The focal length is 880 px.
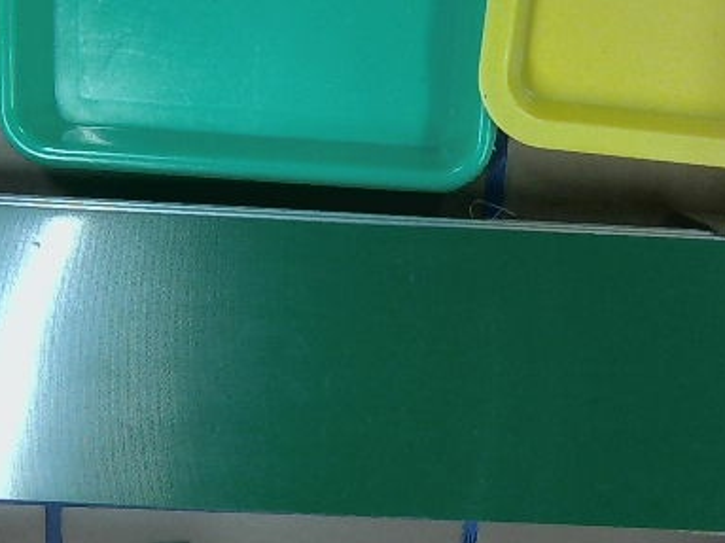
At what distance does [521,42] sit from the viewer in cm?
44.3

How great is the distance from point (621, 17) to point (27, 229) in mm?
312

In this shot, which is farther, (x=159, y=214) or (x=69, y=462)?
(x=69, y=462)

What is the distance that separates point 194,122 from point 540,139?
18.1cm

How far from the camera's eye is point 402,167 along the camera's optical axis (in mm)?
448

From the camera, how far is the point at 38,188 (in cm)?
48.0

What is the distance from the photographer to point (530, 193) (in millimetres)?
473

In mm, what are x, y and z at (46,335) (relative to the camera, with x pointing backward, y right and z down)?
(-424, -150, 30)

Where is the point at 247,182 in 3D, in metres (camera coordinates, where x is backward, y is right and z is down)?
(-0.471, -0.062, -0.048)

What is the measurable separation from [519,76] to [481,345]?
0.140 metres

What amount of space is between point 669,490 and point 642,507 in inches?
0.61

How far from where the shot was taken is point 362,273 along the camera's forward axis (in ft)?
1.352

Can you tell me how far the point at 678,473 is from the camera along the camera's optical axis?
43.2cm

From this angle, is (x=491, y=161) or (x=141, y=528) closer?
(x=491, y=161)

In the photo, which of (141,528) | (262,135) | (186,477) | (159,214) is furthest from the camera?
(141,528)

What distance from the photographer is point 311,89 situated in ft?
1.511

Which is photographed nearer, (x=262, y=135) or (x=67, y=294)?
(x=67, y=294)

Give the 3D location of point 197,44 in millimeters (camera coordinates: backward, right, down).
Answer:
(-456, -85, -118)

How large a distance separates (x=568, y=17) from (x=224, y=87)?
0.600 ft

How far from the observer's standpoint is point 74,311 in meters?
0.421

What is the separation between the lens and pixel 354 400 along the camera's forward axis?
0.427 meters

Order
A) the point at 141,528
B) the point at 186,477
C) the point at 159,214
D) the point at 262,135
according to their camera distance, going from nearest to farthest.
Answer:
the point at 159,214 → the point at 186,477 → the point at 262,135 → the point at 141,528

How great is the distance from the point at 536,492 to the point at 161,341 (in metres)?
0.196
